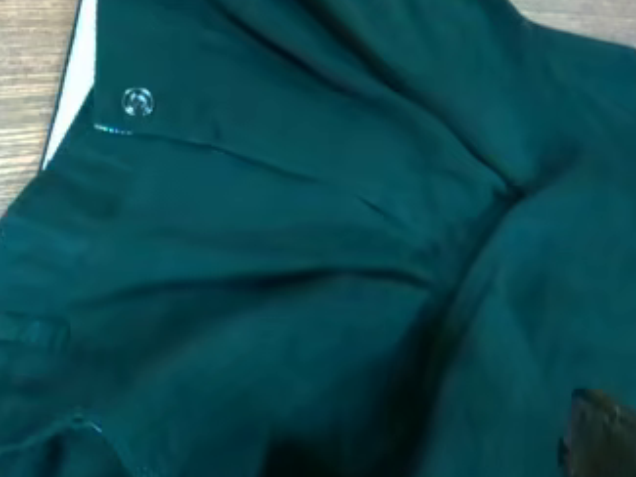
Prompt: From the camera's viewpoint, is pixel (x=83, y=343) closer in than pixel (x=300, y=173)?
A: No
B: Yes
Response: B: Yes

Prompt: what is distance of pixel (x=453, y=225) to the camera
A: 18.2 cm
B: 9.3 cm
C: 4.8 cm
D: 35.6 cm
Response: D: 35.6 cm

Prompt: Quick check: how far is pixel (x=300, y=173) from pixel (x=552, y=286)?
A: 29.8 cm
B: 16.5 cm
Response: B: 16.5 cm

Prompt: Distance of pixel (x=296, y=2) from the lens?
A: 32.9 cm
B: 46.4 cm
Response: A: 32.9 cm

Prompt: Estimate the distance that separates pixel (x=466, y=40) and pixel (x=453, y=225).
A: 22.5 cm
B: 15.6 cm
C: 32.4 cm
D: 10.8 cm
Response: D: 10.8 cm

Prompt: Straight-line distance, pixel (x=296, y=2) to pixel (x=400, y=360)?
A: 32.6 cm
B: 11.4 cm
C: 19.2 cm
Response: C: 19.2 cm

